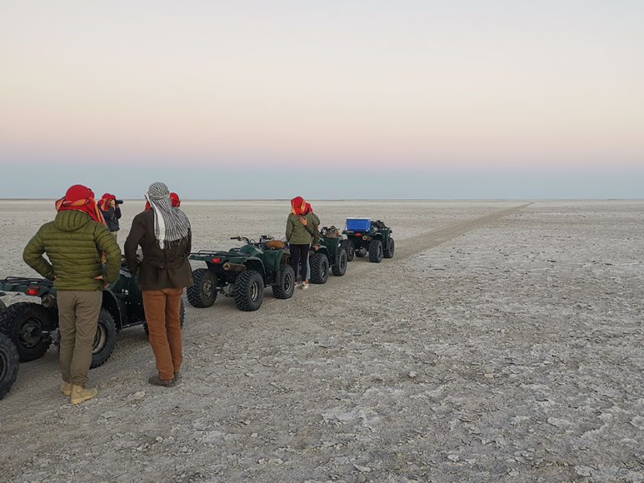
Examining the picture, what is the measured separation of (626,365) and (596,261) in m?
9.50

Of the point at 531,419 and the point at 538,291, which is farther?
the point at 538,291

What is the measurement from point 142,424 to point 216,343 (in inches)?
90.4

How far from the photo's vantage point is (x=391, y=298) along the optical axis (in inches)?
371

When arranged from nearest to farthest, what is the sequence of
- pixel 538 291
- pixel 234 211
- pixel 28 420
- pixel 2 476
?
pixel 2 476
pixel 28 420
pixel 538 291
pixel 234 211

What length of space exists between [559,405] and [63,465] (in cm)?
392

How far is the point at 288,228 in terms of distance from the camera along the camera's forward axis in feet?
31.7

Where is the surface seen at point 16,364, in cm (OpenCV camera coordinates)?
(-266, 107, 477)

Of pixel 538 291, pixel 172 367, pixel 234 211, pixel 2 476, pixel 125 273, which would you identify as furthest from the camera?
pixel 234 211

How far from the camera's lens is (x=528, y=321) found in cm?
765

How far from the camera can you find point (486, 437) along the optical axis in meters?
4.07

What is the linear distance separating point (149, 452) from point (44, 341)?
2.60 meters

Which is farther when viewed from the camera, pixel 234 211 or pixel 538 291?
pixel 234 211

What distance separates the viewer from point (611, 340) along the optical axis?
664 centimetres

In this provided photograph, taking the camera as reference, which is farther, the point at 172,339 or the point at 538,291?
the point at 538,291

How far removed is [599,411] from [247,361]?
11.3 ft

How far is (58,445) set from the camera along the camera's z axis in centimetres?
396

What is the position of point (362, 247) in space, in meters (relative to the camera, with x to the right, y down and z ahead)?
(1.12, 0.17, 14.78)

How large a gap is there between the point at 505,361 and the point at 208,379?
10.3 ft

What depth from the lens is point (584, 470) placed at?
361cm

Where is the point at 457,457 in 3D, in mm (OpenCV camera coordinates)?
(951, 1513, 3779)

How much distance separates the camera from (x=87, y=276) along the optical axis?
4.69 m

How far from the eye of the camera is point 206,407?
15.3 ft
